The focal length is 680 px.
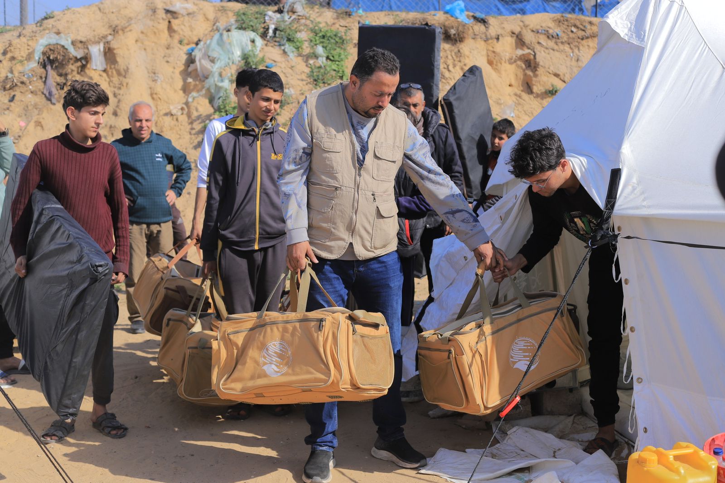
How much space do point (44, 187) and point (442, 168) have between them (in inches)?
107

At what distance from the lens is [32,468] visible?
3883 mm

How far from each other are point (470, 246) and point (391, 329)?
25.0 inches

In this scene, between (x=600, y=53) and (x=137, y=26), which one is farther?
(x=137, y=26)

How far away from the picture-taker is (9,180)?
480 cm

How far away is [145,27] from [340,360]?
11.9 metres

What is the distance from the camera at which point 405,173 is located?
16.5 feet

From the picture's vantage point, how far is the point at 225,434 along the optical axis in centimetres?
438

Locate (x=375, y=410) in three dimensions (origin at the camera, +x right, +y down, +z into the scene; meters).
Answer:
(0.08, 0.96, 3.87)

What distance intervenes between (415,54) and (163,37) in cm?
782

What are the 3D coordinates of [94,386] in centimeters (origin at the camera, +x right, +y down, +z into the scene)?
(-170, 92, 430)

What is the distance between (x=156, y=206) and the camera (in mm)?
6598

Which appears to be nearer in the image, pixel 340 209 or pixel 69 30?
pixel 340 209

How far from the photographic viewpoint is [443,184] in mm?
3729

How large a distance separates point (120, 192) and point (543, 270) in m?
2.90

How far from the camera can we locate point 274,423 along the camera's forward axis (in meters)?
4.54

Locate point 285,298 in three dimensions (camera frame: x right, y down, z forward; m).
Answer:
(-0.57, 0.43, 5.04)

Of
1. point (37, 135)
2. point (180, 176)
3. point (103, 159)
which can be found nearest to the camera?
point (103, 159)

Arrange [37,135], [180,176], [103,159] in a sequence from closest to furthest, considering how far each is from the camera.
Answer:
[103,159] < [180,176] < [37,135]

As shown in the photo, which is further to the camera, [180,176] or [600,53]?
[180,176]

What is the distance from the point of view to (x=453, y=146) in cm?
516

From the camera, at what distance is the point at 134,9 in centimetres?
1361

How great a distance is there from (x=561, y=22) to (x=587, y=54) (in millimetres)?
873
